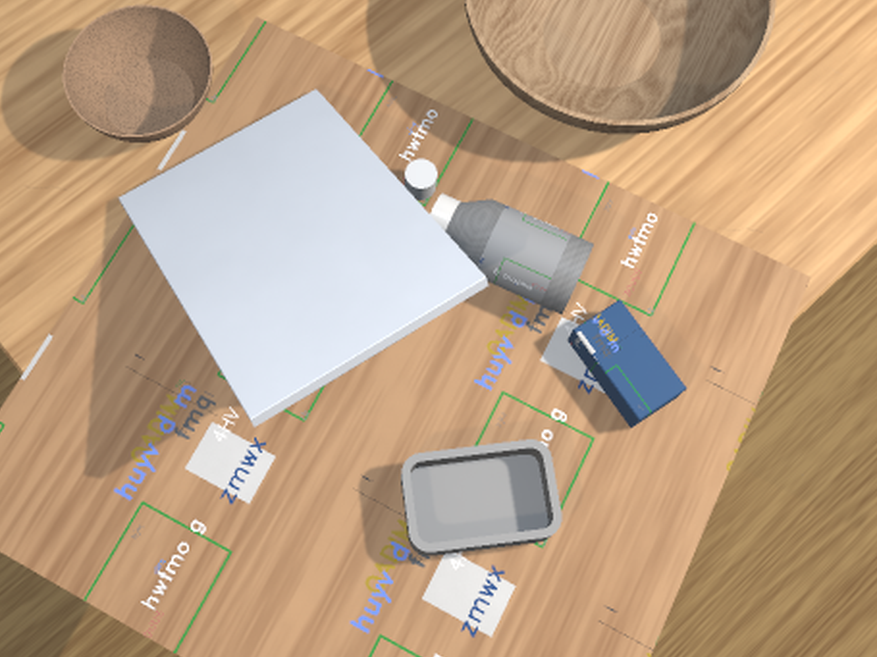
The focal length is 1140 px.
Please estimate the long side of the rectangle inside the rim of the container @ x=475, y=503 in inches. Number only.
3
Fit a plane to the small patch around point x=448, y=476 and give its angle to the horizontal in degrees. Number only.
0
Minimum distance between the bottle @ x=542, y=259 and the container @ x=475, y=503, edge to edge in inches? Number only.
3
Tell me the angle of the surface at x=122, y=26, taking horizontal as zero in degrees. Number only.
71
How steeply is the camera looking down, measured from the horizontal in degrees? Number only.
74
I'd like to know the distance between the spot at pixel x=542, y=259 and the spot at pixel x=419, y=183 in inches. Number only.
4
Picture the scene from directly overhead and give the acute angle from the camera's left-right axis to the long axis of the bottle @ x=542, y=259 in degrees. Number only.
25
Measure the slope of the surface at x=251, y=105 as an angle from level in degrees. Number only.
0
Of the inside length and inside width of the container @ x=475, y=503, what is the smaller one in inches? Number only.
2
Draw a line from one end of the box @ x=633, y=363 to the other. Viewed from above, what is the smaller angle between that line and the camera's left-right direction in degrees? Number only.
56
